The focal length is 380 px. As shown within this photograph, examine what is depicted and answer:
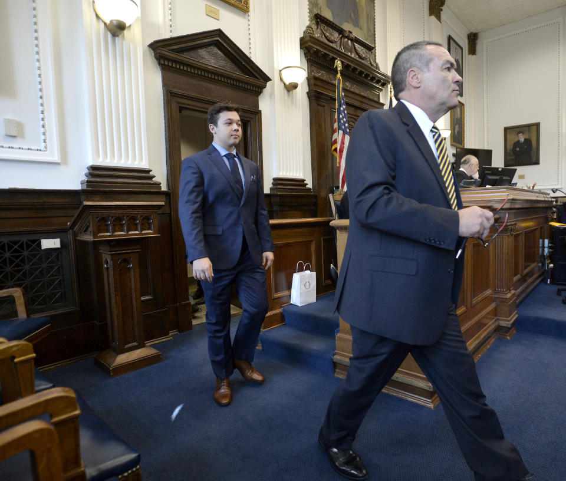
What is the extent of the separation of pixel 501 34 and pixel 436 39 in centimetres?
257

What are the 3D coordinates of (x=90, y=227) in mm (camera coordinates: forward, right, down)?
(2580, -1318, -91)

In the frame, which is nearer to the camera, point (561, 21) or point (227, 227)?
point (227, 227)

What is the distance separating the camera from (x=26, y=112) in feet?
8.82

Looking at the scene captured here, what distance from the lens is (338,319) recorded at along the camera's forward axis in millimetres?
2863

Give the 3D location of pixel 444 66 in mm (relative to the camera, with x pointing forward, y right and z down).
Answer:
(1265, 543, -583)

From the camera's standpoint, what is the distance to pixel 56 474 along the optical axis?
726 millimetres

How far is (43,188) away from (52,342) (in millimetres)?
1134

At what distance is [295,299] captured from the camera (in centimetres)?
335

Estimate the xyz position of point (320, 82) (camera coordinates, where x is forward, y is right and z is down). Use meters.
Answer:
(4.94, 0.49, -2.07)

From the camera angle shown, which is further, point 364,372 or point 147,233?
point 147,233

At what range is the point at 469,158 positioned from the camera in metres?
5.25

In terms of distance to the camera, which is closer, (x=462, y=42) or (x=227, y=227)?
(x=227, y=227)

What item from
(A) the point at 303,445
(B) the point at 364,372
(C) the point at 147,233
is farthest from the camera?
(C) the point at 147,233

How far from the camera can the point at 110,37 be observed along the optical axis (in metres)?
3.02

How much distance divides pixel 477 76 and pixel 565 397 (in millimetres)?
9672

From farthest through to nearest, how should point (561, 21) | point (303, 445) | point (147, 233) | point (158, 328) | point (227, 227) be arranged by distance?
point (561, 21) → point (158, 328) → point (147, 233) → point (227, 227) → point (303, 445)

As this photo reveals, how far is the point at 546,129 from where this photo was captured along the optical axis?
343 inches

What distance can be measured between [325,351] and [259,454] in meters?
1.01

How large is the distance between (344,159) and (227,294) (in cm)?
249

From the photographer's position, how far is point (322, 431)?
1634 mm

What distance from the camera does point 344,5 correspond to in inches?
212

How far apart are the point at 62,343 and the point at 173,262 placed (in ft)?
3.60
